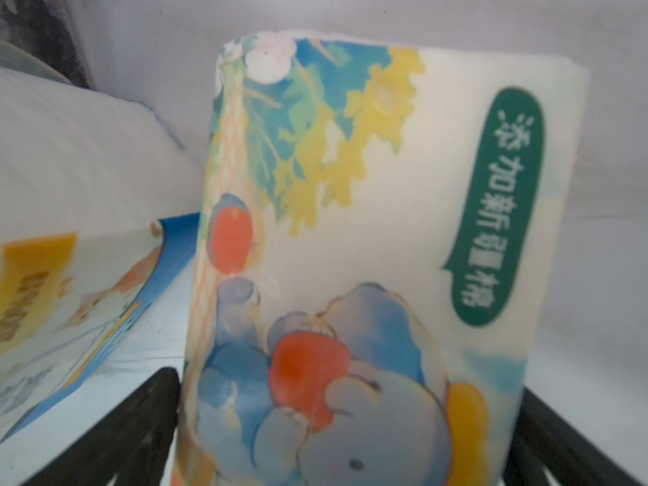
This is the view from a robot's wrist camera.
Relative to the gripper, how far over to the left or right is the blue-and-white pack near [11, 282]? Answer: About 6.7 cm left, I think.
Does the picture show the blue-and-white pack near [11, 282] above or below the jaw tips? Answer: The blue-and-white pack near [11, 282] appears above the jaw tips in the picture.
